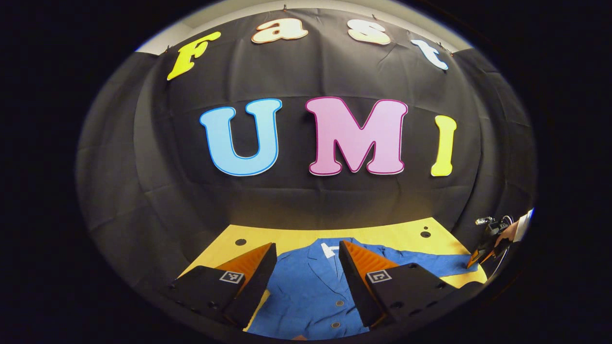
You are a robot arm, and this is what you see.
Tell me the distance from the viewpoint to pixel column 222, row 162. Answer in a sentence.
The depth is 553 mm.

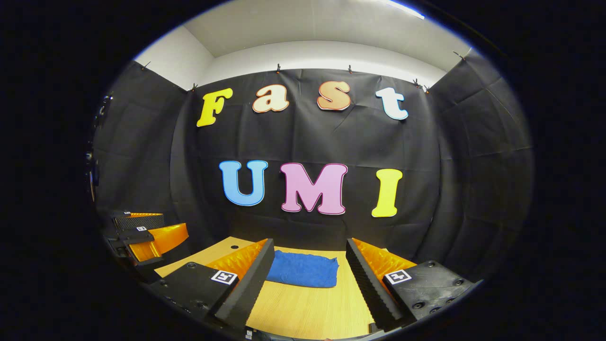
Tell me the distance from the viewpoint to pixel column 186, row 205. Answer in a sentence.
The depth is 853 mm.

